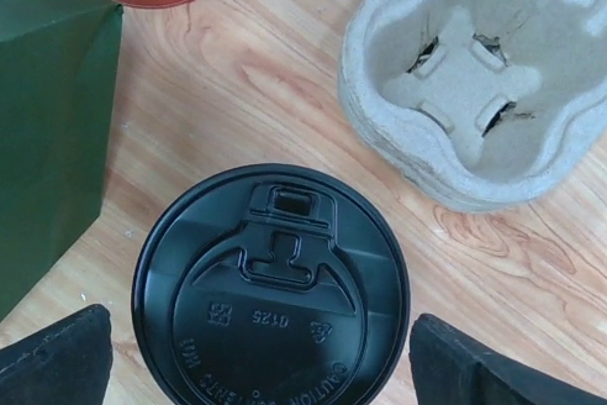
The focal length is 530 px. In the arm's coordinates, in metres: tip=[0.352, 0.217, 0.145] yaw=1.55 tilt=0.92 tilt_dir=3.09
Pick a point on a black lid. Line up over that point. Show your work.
Black lid: pixel (273, 284)
Spot straight below the gripper: (260, 318)
Gap right in the image ≈ 0.005 m
Gap up in the image ≈ 0.010 m
Image right, in the arm's axes = (cos(yaw), sin(yaw)) = (cos(1.55), sin(1.55)) = (0.021, 1.000)
Image up, in the arm's axes = (-sin(yaw), cos(yaw)) = (-1.000, 0.021)
Move = gap right · image right + gap up · image up = 0.005 · (0.021, 1.000) + 0.010 · (-1.000, 0.021) = (-0.010, 0.005) m
Target = tip + move = (0.352, 0.217) + (-0.010, 0.005) = (0.342, 0.222) m
Length of the move = √((-0.010)² + 0.005²) = 0.011 m
Lined up already (within 0.02 m)? 0.011 < 0.02, so yes
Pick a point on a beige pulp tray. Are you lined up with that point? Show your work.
Beige pulp tray: pixel (487, 79)
Spot straight below the gripper: (260, 318)
Gap right in the image ≈ 0.107 m
Gap up in the image ≈ 0.103 m
Image right, in the arm's axes = (cos(yaw), sin(yaw)) = (cos(1.55), sin(1.55)) = (0.021, 1.000)
Image up, in the arm's axes = (-sin(yaw), cos(yaw)) = (-1.000, 0.021)
Move = gap right · image right + gap up · image up = 0.107 · (0.021, 1.000) + 0.103 · (-1.000, 0.021) = (-0.101, 0.109) m
Target = tip + move = (0.352, 0.217) + (-0.101, 0.109) = (0.251, 0.326) m
Length of the move = √((-0.101)² + 0.109²) = 0.149 m
Lined up (within 0.02 m)? 0.149 ≥ 0.02, so no
